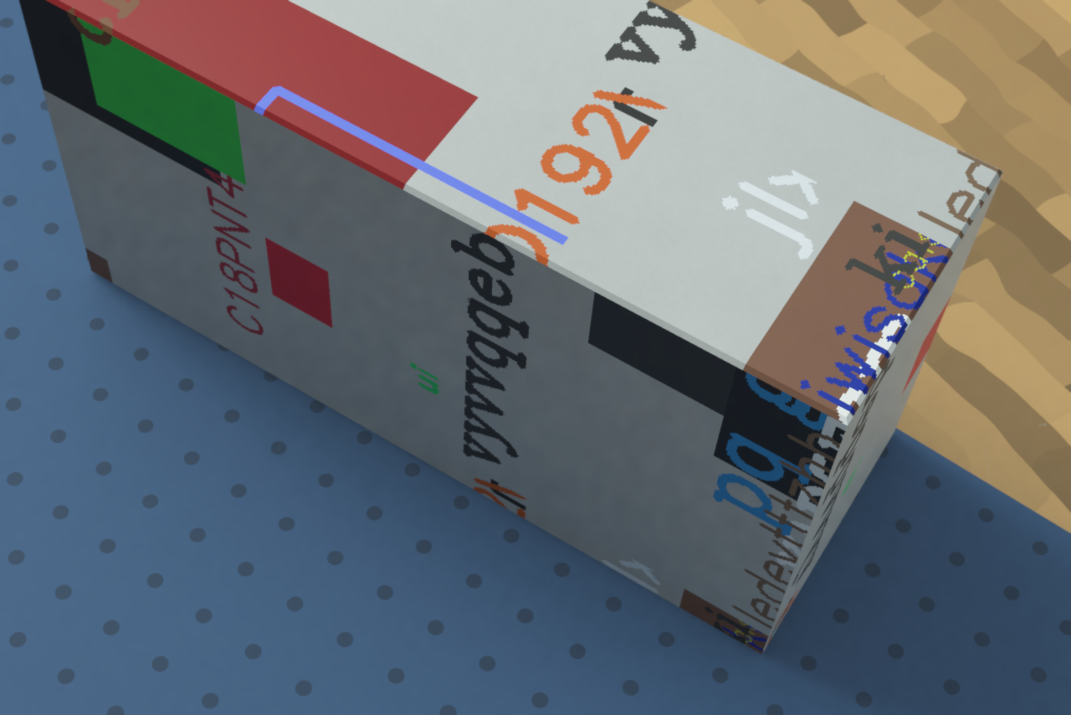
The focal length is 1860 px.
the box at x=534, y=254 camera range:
31.1 cm
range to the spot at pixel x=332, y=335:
37.4 cm
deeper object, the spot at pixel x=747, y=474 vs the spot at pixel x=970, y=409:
the spot at pixel x=970, y=409
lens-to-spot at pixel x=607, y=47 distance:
33.6 cm
